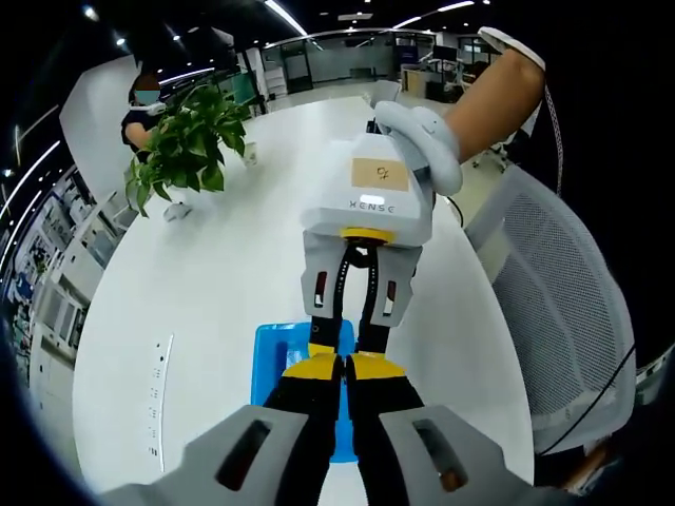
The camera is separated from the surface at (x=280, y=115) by 1.22 metres.
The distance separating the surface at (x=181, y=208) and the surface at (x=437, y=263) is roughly 0.71 metres.
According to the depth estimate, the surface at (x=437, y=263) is 0.35 metres from the camera.
